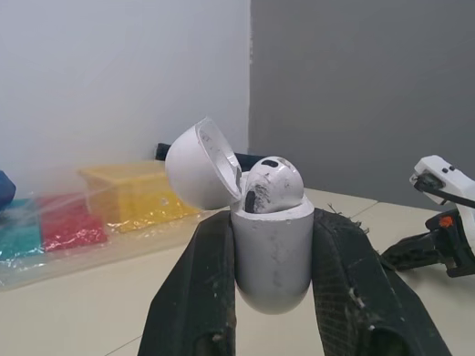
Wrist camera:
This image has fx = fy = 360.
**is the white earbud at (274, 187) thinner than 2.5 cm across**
yes

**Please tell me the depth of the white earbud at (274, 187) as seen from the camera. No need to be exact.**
The depth of the white earbud at (274, 187) is 8 cm.

